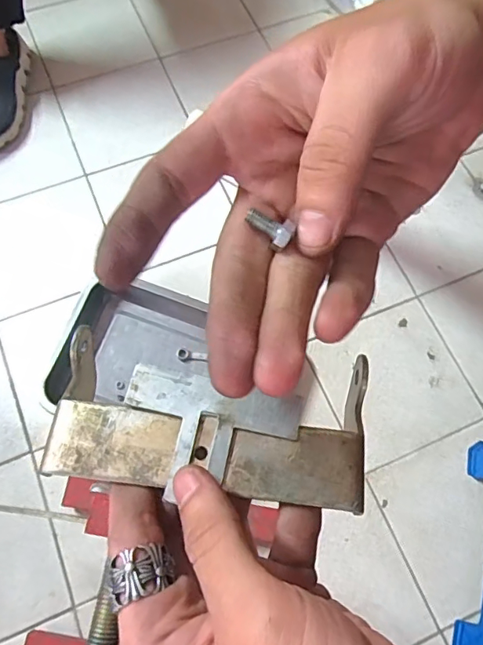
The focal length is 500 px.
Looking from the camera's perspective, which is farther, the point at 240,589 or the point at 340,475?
the point at 340,475

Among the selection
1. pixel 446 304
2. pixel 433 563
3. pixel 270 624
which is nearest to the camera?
pixel 270 624

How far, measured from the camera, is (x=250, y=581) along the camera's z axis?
14.2 centimetres

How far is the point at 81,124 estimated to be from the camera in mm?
919

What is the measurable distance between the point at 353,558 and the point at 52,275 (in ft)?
1.94

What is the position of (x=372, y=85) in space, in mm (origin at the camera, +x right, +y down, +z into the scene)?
(36, -66, 138)

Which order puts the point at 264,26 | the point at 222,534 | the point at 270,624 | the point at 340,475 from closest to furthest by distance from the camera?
the point at 270,624, the point at 222,534, the point at 340,475, the point at 264,26

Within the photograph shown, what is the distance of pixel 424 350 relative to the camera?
2.453ft

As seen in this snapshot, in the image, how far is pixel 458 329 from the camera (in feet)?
2.52

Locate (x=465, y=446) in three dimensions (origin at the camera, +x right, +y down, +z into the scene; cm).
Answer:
(31.4, 17.3, 69.8)

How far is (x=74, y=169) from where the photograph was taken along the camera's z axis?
32.90 inches

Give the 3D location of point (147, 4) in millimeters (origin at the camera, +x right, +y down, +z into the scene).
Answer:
(-201, -676, 1058)

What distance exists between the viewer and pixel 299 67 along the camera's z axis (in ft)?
0.52

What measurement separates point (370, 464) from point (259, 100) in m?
0.61

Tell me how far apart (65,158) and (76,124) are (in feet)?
0.35

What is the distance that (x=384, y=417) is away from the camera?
2.327ft

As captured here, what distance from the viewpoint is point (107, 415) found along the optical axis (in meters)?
0.20

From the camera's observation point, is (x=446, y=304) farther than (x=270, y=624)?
Yes

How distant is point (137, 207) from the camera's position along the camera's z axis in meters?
0.15

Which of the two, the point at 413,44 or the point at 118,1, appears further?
the point at 118,1

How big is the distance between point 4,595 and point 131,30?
1040mm

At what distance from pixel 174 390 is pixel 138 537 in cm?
5.6

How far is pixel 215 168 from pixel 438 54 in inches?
2.86
